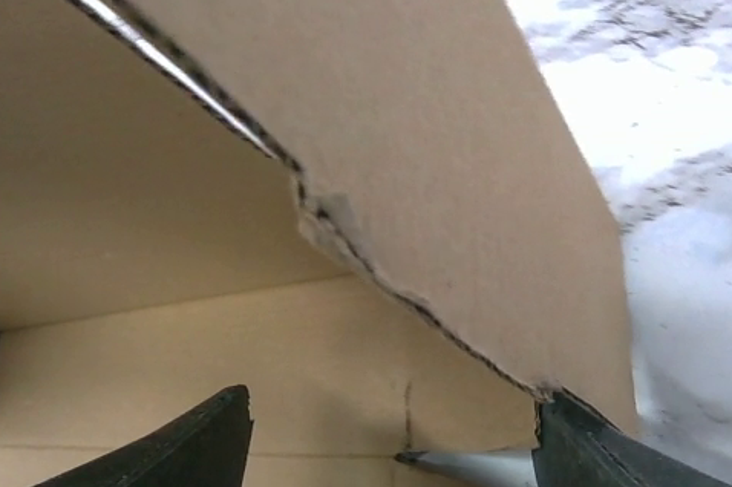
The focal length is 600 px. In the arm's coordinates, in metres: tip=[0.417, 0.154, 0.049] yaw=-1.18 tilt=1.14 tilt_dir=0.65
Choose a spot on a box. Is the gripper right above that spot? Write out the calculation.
Box: pixel (118, 268)
Going straight down, the gripper lands at: (448, 408)
Error right in the picture ≈ -0.103 m
Error up in the picture ≈ 0.050 m
Picture right, in the arm's axes = (cos(yaw), sin(yaw)) = (cos(-1.18), sin(-1.18)) = (0.381, -0.925)
Picture up, in the arm's axes = (-sin(yaw), cos(yaw)) = (0.925, 0.381)
Move = error right · picture right + error up · picture up = -0.103 · (0.381, -0.925) + 0.050 · (0.925, 0.381) = (0.007, 0.114) m
Goal = tip + move = (0.417, 0.154) + (0.007, 0.114) = (0.424, 0.268) m
Length of the move = √(0.007² + 0.114²) = 0.114 m
Lined up (within 0.02 m)? 0.114 ≥ 0.02, so no
